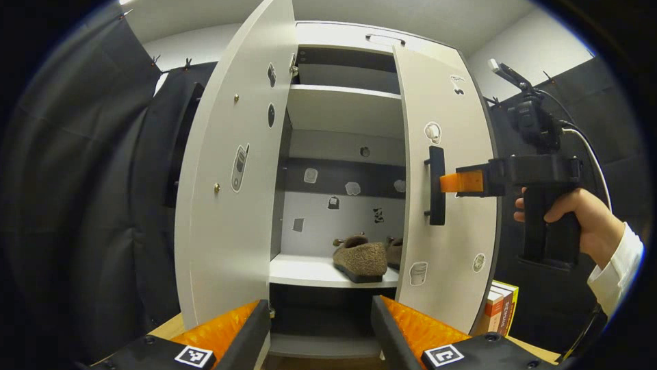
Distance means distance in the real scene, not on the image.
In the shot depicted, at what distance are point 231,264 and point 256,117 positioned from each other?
0.734ft

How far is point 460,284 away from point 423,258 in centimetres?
13.1

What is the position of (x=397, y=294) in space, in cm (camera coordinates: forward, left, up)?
(35.7, -13.5, -23.5)

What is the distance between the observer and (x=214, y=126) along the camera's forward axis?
168mm

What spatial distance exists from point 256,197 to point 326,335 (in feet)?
1.570

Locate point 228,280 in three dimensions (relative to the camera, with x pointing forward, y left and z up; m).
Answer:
(0.199, 0.109, -0.116)

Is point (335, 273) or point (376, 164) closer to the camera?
point (335, 273)

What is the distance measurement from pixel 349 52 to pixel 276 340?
3.120 ft

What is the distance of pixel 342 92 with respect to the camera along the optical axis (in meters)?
0.537

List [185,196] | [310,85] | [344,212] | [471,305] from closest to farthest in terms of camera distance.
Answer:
[185,196] < [471,305] < [310,85] < [344,212]

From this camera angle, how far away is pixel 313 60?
62.3 centimetres

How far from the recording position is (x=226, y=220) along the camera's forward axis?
8.18 inches

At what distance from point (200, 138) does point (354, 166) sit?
673 mm

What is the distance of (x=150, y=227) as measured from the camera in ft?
2.644

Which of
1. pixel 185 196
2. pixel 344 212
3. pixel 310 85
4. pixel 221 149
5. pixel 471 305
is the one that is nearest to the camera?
pixel 185 196

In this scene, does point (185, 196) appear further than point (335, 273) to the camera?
No

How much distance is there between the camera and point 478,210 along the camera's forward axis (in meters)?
0.386

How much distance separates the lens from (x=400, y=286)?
0.356m

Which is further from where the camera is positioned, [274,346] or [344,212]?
[344,212]

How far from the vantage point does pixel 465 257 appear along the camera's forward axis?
36.9cm

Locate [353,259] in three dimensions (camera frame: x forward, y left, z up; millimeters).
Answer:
(412, -51, -167)

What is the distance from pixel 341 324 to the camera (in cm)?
53.6

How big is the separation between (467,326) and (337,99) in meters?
0.758
